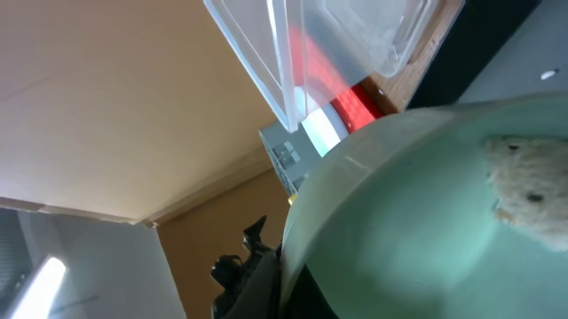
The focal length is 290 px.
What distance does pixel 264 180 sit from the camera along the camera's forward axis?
129.4 centimetres

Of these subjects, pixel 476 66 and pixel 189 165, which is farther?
pixel 189 165

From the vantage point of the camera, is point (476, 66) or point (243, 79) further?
point (243, 79)

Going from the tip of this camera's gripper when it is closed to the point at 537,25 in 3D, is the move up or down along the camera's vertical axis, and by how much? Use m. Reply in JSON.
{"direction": "up", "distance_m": 0.098}

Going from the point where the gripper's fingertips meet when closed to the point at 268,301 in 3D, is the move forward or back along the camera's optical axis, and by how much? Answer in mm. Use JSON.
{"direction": "back", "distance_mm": 32}

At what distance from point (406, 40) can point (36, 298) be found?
2.035 meters

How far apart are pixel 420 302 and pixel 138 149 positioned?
2.810 feet

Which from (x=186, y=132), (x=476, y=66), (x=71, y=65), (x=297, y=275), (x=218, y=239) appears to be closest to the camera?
(x=297, y=275)

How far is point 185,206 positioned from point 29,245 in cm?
126.4

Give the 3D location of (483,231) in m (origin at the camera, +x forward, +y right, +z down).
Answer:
(0.125, 0.088, 0.032)

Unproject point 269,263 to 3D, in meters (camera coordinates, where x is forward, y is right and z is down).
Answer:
(0.081, -0.003, 0.030)

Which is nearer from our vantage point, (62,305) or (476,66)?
(476,66)

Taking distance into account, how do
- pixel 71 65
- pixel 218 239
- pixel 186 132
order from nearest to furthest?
1. pixel 71 65
2. pixel 186 132
3. pixel 218 239

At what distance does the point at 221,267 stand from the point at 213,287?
19.21 inches

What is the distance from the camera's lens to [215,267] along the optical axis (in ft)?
2.559

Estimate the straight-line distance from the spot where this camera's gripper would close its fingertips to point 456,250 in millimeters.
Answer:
85

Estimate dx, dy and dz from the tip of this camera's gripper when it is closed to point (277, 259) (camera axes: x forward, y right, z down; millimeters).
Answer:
(-4, -1, -3)

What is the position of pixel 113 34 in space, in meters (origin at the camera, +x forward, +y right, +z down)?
(0.519, -0.306, -0.227)

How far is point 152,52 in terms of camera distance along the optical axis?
59.4cm

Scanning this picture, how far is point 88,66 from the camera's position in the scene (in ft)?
1.799

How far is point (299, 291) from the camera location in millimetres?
65

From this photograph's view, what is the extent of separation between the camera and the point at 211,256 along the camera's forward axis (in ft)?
4.036

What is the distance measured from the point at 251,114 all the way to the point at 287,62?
832 mm

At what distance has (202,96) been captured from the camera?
783 mm

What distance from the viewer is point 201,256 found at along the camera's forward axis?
1.243 meters

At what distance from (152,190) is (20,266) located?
1.315m

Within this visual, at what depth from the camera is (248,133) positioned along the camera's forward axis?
106.4 centimetres
